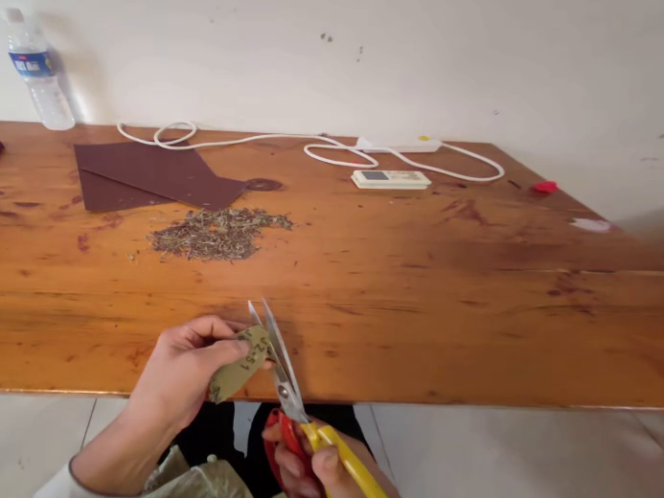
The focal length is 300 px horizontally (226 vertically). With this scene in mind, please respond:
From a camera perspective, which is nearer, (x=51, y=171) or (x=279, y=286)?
(x=279, y=286)

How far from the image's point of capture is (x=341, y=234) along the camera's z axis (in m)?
0.457

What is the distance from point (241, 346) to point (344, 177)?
0.461m

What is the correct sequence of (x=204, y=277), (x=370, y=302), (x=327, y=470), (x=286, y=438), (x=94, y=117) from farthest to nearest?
(x=94, y=117) → (x=370, y=302) → (x=204, y=277) → (x=286, y=438) → (x=327, y=470)

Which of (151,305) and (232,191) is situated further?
(232,191)

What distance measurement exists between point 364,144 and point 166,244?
50.7 centimetres

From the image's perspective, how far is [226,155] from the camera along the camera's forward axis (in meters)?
0.551

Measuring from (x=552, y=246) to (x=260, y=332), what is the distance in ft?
1.564

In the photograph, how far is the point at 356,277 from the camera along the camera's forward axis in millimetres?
396

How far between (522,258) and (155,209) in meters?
0.509

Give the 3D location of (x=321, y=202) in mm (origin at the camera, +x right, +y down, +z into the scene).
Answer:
(-20, -98, 511)

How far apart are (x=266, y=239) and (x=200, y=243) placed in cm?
9.0

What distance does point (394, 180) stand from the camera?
0.584 meters

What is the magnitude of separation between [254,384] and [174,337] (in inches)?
3.83

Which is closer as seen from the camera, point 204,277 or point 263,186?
point 204,277

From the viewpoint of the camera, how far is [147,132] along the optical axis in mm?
568

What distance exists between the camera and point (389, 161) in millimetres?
670

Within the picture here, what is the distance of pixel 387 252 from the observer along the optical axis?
0.451 meters

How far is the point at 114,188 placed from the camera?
0.389 m

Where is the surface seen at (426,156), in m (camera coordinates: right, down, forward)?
(0.169, -0.239, 0.719)

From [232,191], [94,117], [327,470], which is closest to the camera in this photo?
[327,470]

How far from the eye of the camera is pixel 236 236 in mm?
388

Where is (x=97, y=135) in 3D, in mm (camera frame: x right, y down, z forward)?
(-456, -315, 508)
